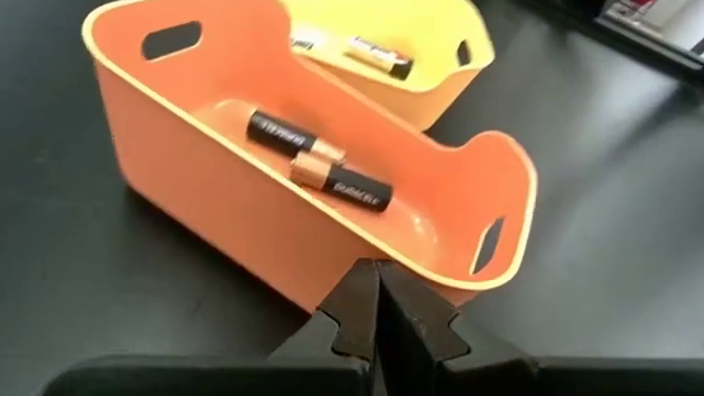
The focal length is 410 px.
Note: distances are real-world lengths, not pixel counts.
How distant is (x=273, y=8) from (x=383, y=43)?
15.2cm

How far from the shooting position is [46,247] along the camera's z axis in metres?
0.15

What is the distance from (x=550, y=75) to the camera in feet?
1.58

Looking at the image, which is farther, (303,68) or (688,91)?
(688,91)

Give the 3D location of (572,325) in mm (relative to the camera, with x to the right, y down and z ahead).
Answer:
(120, 69, 226)

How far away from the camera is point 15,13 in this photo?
23.3 cm

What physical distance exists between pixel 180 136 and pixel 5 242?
0.08 m

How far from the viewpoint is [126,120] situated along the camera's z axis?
0.485 ft

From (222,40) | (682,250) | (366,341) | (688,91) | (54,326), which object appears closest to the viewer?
(366,341)

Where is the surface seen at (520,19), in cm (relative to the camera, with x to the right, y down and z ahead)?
(22.9, -24.4, 57.6)

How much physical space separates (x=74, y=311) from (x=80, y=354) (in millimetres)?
17

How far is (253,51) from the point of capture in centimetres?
23.1

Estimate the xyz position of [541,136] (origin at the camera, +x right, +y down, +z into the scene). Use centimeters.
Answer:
(16.6, -5.4, 36.9)

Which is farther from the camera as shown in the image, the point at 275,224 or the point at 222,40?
the point at 222,40

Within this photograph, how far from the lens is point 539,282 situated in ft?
0.79

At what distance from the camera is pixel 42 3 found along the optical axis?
9.75 inches

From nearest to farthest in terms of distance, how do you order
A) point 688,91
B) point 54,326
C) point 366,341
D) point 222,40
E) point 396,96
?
point 366,341 < point 54,326 < point 222,40 < point 396,96 < point 688,91

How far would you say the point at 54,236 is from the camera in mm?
157

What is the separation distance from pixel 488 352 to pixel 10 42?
279 millimetres

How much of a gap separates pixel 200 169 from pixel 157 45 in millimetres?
163

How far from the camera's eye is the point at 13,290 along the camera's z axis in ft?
0.46

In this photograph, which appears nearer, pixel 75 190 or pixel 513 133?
pixel 75 190
